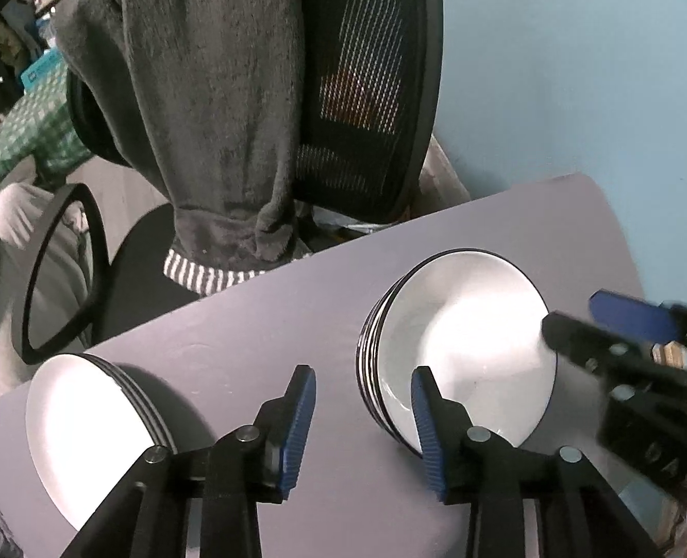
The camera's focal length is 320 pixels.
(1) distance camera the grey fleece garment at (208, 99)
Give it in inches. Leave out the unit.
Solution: 9.8
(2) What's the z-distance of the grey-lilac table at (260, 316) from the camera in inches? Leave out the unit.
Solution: 8.5
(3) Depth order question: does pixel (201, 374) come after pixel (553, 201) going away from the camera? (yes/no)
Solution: No
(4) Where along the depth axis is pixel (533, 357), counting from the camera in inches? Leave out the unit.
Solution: 6.0
